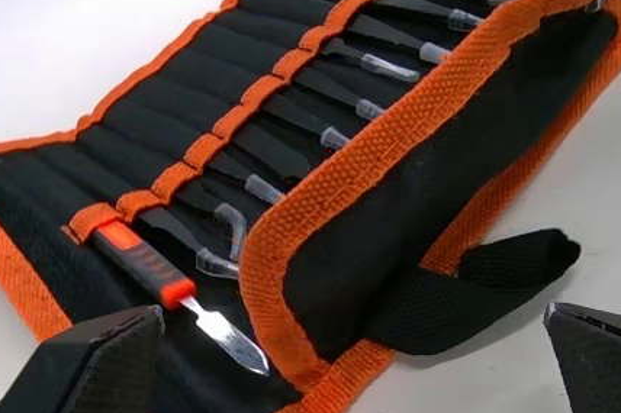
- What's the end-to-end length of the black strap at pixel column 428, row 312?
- The overall length of the black strap at pixel column 428, row 312 works out to 53 mm.
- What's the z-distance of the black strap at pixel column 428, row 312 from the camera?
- The estimated depth of the black strap at pixel column 428, row 312 from the camera is 132 mm.
